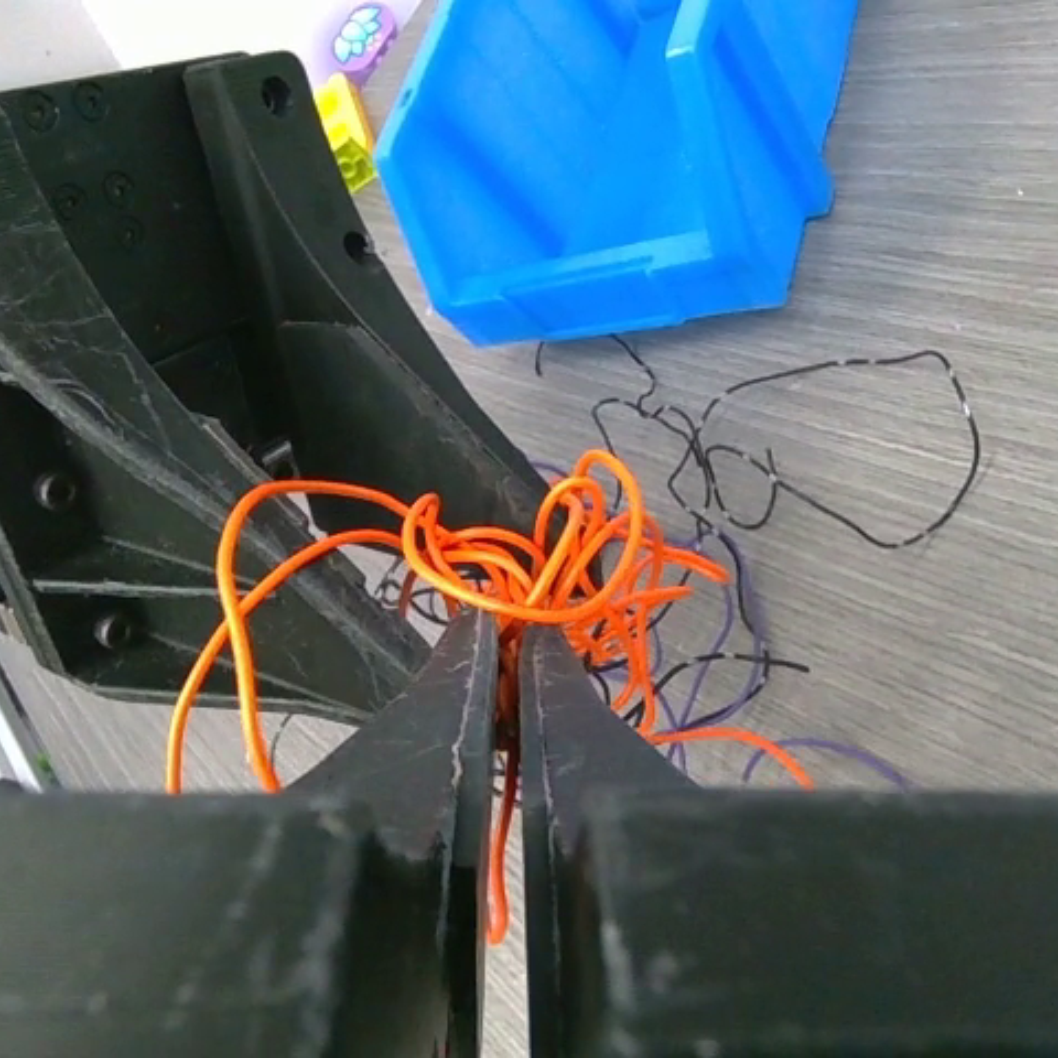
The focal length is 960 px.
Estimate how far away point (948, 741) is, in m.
0.268
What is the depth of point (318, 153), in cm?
18.5
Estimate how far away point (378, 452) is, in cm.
18.7
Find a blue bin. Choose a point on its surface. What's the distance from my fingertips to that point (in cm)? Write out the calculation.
Where the fingertips would meet: at (508, 640), depth ≈ 14.9 cm
Blue bin: at (602, 170), depth ≈ 47.9 cm
Forward = object depth - fingertip depth = 47.9 - 14.9 = 33.0 cm
Right of the fingertips ≈ 4.1 cm
Down from the fingertips ≈ -19.9 cm
Total distance = sqrt(forward^2 + right^2 + down^2) = sqrt(33.0^2 + 4.1^2 + (-19.9)^2) = 38.8 cm
